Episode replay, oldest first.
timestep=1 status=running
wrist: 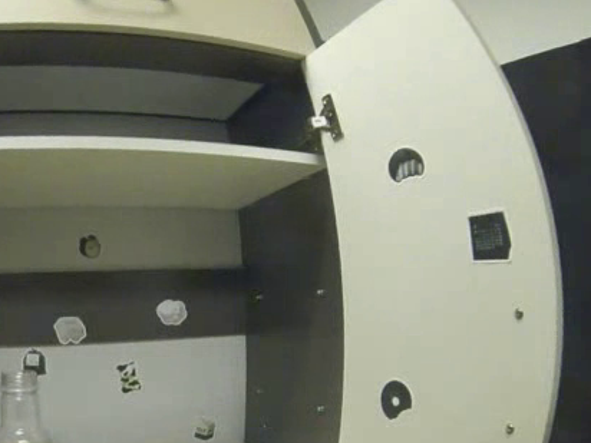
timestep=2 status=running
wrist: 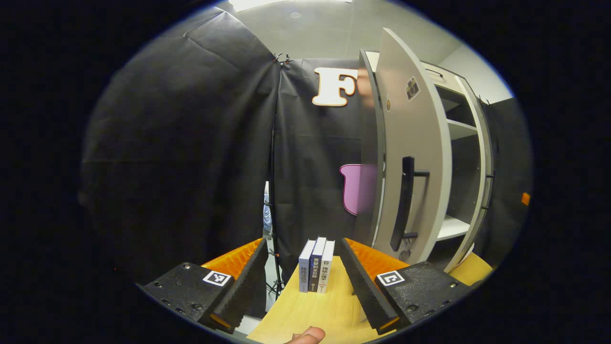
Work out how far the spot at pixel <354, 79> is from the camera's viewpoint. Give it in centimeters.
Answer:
63.8
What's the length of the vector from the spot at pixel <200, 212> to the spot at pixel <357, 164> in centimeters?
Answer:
69.4
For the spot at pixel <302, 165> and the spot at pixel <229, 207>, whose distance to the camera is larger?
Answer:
spot at pixel <302, 165>
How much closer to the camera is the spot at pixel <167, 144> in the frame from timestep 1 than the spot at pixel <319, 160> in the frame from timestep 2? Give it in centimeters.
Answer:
27.7
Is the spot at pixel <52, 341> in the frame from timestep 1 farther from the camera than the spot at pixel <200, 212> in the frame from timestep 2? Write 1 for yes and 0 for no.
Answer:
1
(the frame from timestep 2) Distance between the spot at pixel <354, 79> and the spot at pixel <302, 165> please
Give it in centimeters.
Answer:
61.0
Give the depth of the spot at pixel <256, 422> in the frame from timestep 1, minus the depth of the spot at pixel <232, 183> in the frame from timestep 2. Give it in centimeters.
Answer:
12.4
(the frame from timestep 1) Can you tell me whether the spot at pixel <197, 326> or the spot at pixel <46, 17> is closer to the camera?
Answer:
spot at pixel <46, 17>
